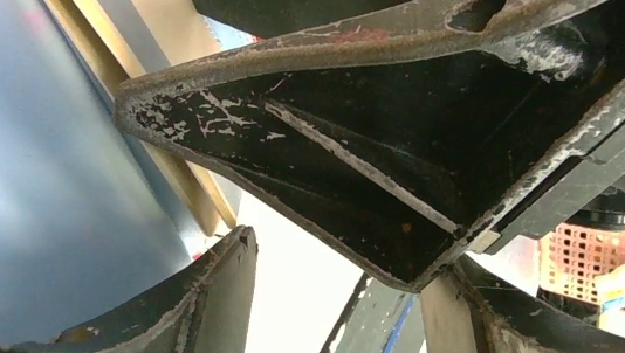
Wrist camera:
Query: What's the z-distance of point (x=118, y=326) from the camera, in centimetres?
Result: roughly 7.8 centimetres
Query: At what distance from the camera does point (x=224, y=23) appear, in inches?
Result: roughly 6.3 inches
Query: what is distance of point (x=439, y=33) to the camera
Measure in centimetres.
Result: roughly 7.9 centimetres
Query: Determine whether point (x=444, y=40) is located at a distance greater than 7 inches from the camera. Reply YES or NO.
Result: NO
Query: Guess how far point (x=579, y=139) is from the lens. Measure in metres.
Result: roughly 0.080 metres
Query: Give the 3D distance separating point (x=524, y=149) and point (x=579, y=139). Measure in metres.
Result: roughly 0.012 metres
